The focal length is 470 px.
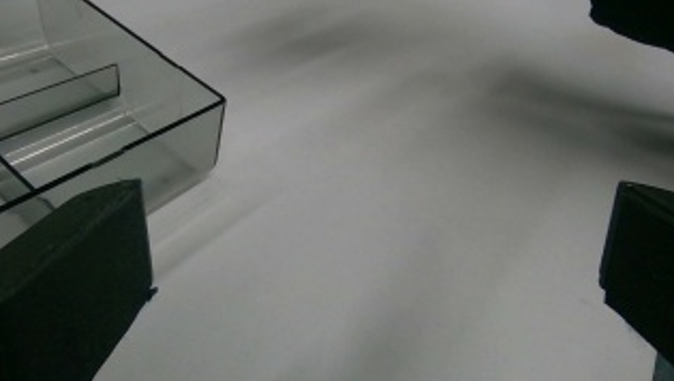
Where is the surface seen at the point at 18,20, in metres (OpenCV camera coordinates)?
(-0.149, -0.079, 0.210)

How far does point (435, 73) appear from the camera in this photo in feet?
1.018

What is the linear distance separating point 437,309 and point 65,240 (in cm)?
14.8

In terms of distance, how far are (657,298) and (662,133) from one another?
32.4cm

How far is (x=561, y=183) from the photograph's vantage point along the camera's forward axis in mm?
262

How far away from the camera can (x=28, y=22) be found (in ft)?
0.700

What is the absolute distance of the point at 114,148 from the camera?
19.6cm

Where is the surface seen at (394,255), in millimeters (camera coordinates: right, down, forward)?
(24, 27, 197)

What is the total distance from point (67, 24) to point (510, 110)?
0.837 feet

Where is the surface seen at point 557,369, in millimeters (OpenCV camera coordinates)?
(83, 67, 179)

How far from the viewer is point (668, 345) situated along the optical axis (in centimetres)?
7.3

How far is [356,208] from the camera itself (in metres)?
0.209

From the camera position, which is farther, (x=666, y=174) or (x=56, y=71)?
(x=666, y=174)

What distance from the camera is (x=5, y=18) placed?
0.205 metres

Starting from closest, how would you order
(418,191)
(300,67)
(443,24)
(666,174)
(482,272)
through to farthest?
(482,272), (418,191), (300,67), (666,174), (443,24)

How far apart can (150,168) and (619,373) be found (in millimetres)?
192

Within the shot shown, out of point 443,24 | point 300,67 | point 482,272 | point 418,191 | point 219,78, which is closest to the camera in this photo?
point 482,272

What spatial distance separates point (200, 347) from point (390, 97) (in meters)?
0.181

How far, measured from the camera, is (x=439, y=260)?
201mm

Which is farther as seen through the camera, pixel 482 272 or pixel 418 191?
pixel 418 191

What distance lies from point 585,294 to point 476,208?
0.196 ft

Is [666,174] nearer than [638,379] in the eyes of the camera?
No

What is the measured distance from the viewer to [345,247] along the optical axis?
19.3 centimetres
